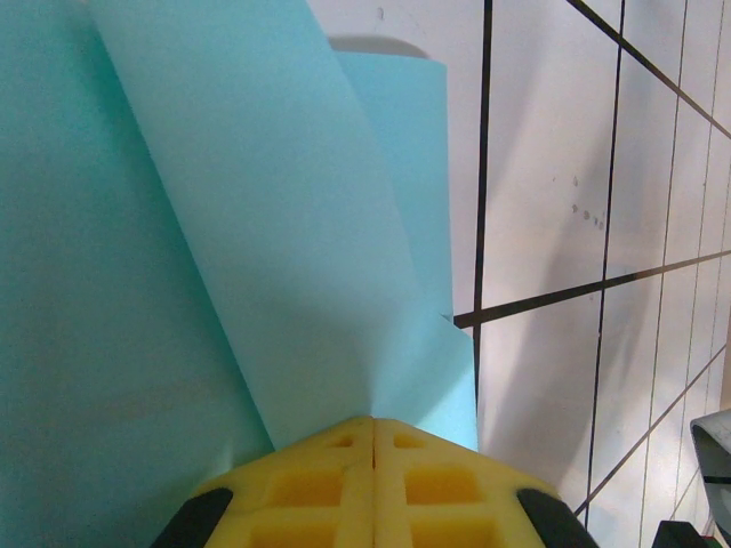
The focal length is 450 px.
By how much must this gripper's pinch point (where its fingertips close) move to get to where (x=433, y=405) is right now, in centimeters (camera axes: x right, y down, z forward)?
(1.5, -0.5, 1.0)

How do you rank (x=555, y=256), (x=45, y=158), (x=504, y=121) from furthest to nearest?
1. (x=555, y=256)
2. (x=504, y=121)
3. (x=45, y=158)

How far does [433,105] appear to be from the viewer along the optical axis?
0.102 meters

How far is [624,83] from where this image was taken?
0.189 metres

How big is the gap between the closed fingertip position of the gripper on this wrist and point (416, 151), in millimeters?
63

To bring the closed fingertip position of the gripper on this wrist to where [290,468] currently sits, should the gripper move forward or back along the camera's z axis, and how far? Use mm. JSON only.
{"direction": "back", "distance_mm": 23}

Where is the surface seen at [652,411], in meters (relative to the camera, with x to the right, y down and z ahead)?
(0.179, 0.083, 0.276)

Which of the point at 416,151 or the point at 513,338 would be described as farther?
the point at 513,338

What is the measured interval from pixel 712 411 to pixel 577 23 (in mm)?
453

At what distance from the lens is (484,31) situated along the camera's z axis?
0.115m

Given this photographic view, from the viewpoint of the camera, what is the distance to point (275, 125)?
6.7 centimetres

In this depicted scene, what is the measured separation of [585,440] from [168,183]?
20.1 cm

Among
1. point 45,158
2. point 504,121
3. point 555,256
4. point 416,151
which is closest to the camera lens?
point 45,158

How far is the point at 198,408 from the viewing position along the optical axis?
0.071 meters

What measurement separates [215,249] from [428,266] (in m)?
0.056

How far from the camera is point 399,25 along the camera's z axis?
0.094 metres

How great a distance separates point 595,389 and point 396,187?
0.157 meters

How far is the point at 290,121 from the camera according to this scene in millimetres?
69

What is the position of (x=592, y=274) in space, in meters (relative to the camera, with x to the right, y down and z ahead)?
(0.093, -0.001, 0.183)

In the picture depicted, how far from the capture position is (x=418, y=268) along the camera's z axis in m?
0.102

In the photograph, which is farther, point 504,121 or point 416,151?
point 504,121

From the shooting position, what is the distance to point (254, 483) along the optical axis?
0.066m

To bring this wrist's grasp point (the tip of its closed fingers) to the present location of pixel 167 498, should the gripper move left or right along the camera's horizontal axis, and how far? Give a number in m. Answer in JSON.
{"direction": "left", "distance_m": 0.031}

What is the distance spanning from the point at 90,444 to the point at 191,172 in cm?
3.9

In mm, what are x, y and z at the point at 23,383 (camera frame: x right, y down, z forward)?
(-42, 13, 55)

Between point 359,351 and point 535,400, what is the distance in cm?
9.9
